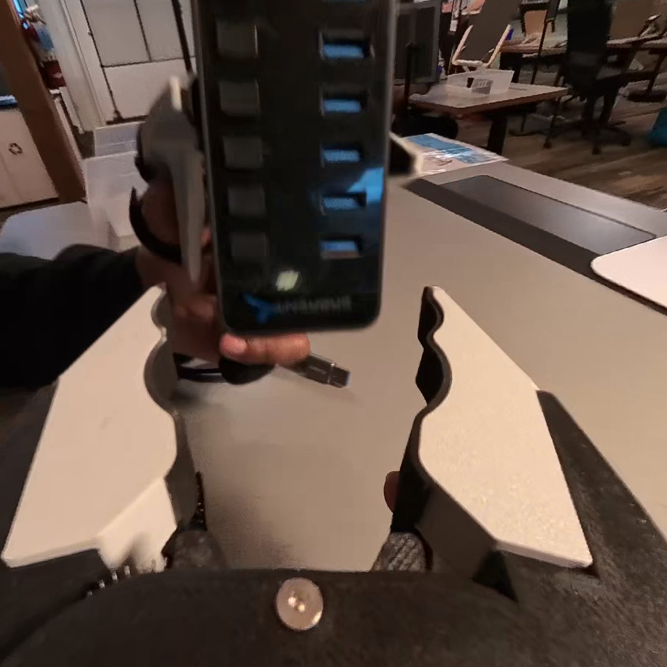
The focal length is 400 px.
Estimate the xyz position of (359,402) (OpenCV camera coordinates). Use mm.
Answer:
(15, 47, 278)

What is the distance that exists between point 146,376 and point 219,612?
0.181ft

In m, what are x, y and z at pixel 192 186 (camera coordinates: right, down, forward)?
(-0.049, -0.050, 0.133)

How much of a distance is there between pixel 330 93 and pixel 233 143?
27 millimetres

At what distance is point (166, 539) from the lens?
7.0 centimetres

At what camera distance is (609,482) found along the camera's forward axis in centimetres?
7.7

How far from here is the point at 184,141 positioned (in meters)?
0.113

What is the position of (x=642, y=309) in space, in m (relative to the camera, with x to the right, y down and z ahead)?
(0.247, -0.020, 0.351)

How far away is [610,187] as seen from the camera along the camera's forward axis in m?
2.950

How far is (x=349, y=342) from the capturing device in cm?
33.0

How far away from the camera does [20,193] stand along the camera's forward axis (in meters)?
3.155

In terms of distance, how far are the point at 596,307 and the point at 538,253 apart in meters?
0.099

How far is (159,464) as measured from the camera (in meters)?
0.070

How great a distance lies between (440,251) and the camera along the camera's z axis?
0.444 metres

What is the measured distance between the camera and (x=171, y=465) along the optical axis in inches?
2.76
